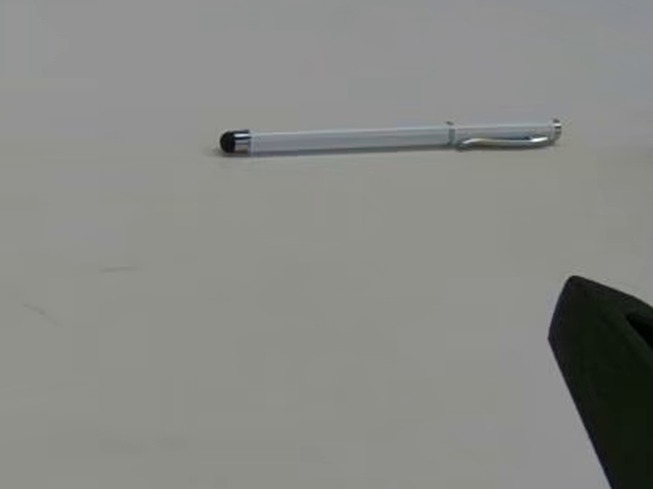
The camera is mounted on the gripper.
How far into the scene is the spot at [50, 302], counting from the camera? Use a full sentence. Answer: Along the camera's viewing axis, the spot at [50, 302] is 303 millimeters out.
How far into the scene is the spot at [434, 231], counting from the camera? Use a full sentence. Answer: Along the camera's viewing axis, the spot at [434, 231] is 371 millimeters out.
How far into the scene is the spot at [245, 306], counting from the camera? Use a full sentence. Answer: Along the camera's viewing axis, the spot at [245, 306] is 319 millimeters out.
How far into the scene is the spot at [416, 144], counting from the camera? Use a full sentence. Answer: Along the camera's viewing axis, the spot at [416, 144] is 423 millimeters out.
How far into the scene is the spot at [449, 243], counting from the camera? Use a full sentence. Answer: Along the camera's viewing axis, the spot at [449, 243] is 366 millimeters out.
